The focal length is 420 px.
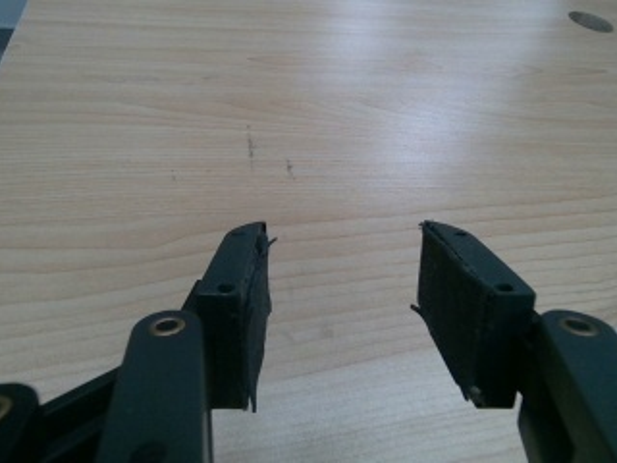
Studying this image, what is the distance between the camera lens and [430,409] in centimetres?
16.3

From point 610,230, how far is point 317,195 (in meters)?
0.173

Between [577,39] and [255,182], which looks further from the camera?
[577,39]

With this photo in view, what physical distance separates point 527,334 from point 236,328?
0.168 feet

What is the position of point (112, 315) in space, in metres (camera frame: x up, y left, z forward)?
(-0.034, 0.080, 0.168)

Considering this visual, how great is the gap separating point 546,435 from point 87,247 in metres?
0.185

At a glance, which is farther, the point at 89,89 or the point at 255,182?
the point at 89,89

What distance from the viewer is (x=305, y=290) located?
0.189 metres

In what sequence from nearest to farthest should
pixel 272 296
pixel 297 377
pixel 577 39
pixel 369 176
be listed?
pixel 297 377
pixel 272 296
pixel 369 176
pixel 577 39

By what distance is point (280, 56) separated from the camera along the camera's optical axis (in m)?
0.317

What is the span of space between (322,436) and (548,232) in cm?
17.2

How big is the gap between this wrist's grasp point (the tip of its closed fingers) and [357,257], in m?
0.093

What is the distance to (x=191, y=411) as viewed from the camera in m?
0.052

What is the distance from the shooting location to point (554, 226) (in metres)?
0.240

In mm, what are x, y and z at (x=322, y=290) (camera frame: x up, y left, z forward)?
(-27, -6, 191)

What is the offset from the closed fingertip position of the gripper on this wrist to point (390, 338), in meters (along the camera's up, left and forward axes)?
(-0.038, -0.028, 0.066)

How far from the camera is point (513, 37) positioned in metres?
0.404

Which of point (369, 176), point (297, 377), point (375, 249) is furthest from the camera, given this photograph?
point (369, 176)

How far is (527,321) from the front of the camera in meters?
0.073

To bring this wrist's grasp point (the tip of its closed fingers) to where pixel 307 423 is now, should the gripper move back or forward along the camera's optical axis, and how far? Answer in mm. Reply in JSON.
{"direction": "forward", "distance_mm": 40}

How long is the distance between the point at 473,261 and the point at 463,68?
12.38 inches

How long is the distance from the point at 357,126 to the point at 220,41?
0.135 m

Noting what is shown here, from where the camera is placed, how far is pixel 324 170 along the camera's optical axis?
9.54 inches

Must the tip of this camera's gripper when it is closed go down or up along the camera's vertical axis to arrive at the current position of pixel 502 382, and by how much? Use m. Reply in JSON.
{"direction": "down", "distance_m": 0.020}

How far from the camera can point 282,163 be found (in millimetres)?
241

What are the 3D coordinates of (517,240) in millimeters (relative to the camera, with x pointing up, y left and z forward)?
(-5, -114, 229)
